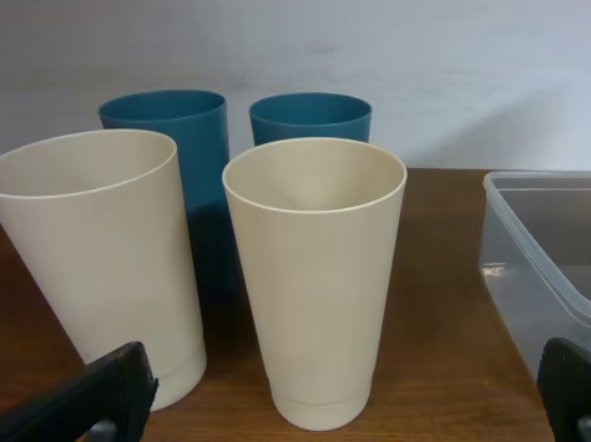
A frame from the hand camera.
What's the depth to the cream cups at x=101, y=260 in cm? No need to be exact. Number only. 20
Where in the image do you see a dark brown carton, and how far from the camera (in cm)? no dark brown carton in this image
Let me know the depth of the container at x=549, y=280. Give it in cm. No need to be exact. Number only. 25
